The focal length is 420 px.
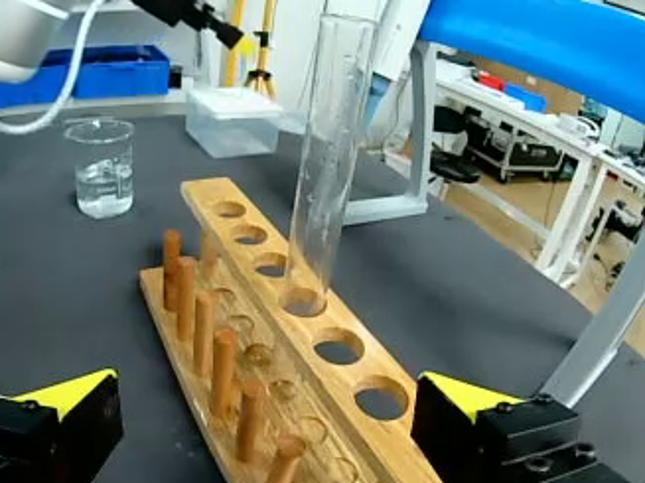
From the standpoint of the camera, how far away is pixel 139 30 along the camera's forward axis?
1.879m

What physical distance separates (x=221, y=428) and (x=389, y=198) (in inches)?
13.62

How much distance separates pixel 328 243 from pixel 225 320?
0.128 metres

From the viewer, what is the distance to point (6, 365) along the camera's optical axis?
7.95 inches

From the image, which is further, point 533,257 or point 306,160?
point 533,257

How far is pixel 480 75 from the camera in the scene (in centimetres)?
204.0

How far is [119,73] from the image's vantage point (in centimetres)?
144.8

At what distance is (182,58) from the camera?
2084mm

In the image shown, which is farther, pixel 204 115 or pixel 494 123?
pixel 494 123

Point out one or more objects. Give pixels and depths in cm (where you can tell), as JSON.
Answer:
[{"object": "wooden rack", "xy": [285, 401], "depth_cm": 22.4}, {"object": "pipette", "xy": [401, 18], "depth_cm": 30.3}, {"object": "beaker", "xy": [103, 168]}, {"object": "clear test tube", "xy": [324, 156]}, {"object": "clear box", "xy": [231, 115]}]

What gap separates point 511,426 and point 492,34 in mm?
290

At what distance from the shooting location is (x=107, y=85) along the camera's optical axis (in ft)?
4.751

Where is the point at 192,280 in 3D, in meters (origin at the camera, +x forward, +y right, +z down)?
(0.222, -0.072, 0.022)

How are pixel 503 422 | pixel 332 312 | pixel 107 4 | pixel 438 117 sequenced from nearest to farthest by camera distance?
pixel 503 422 < pixel 332 312 < pixel 107 4 < pixel 438 117

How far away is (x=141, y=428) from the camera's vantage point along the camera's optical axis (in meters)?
0.200

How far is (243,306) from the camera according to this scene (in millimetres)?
284

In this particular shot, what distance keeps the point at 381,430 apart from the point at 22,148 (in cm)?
58.7

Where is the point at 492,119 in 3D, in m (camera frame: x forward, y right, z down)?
(3.162, 1.432, -0.994)
